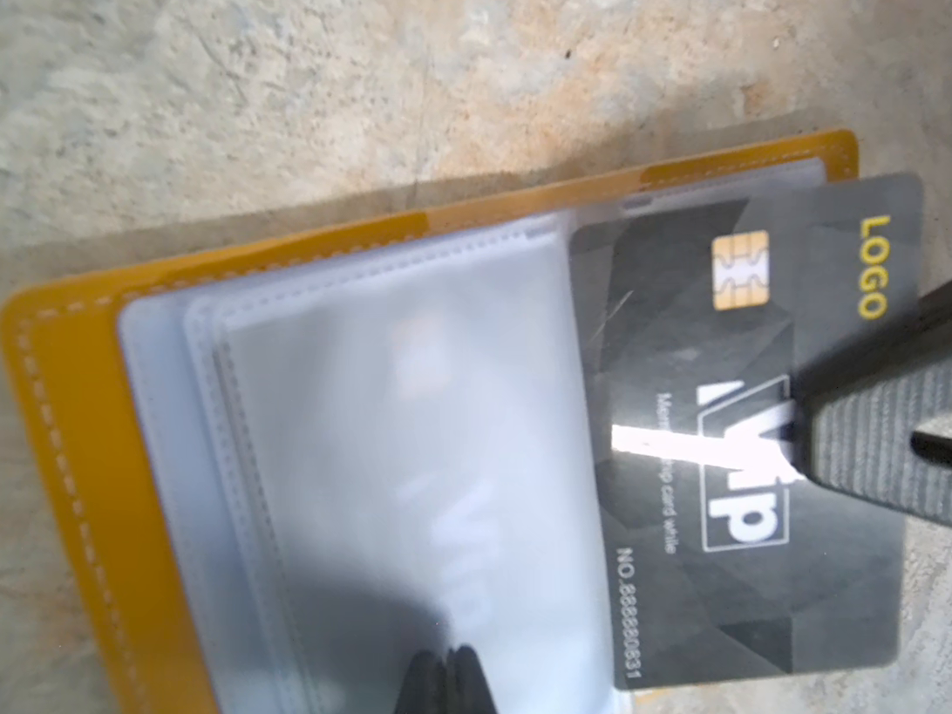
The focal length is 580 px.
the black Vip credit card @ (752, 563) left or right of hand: Right.
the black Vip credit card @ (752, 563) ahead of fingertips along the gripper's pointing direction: 16 mm.
